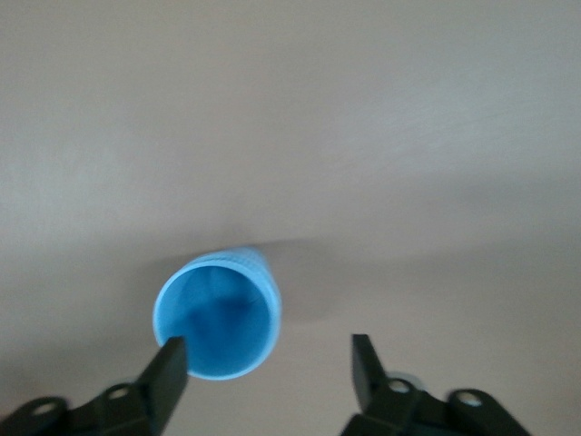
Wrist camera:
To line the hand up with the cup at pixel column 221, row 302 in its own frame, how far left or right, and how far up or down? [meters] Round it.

0.06 meters left and 0.04 meters down

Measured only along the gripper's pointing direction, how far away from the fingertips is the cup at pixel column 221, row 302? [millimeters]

about 174 millimeters

